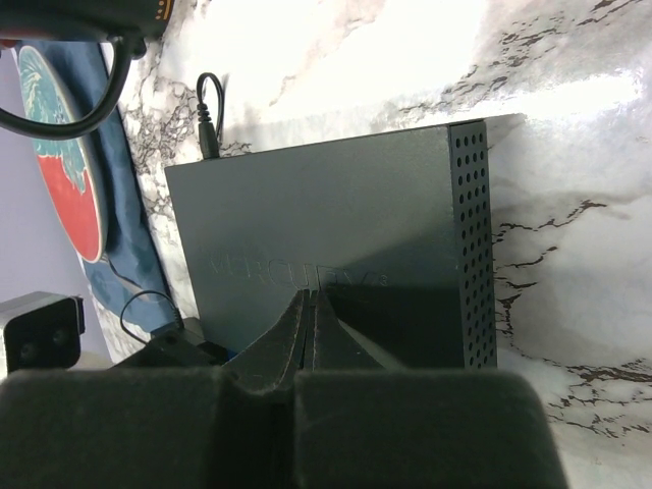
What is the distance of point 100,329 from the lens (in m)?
0.671

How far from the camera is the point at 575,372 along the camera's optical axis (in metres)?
0.119

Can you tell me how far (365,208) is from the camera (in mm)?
124

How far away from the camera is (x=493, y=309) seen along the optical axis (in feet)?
0.424

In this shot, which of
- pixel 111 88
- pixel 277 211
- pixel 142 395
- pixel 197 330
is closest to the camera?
pixel 142 395

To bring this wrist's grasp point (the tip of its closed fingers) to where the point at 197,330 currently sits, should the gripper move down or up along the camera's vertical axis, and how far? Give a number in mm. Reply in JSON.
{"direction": "down", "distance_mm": 45}

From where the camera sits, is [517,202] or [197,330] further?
[197,330]

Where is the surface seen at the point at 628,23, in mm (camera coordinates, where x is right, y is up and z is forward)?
(67, 50, 89)

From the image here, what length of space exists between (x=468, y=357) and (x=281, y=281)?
0.079 metres

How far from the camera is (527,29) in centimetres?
10.3

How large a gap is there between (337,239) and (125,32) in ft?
0.616

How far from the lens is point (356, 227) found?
12.9 centimetres

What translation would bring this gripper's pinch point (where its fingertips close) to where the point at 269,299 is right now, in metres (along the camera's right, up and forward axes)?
(-0.020, -0.003, 0.025)

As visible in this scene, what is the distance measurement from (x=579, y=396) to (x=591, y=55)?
96 millimetres

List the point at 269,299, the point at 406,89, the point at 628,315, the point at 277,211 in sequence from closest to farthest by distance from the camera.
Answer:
the point at 628,315
the point at 406,89
the point at 277,211
the point at 269,299

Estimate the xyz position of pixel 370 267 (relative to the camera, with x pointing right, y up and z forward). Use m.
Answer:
(0.013, -0.007, 0.130)

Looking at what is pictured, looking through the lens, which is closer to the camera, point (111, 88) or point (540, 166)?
point (540, 166)

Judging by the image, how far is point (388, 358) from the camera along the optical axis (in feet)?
0.443

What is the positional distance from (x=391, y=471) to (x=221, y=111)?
21.4cm

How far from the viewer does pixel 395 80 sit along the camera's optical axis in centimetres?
13.5

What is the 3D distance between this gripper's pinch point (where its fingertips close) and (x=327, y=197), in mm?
40

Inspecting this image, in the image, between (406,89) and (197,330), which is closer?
(406,89)

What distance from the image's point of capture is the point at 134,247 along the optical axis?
0.336 metres

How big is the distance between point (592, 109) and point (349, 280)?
84 mm

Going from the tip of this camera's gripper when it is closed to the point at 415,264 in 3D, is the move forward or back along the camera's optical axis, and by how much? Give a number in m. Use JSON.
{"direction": "back", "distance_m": 0.031}

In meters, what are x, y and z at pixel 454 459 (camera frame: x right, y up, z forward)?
(0.009, -0.016, 0.029)

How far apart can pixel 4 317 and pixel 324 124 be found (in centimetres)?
17.7
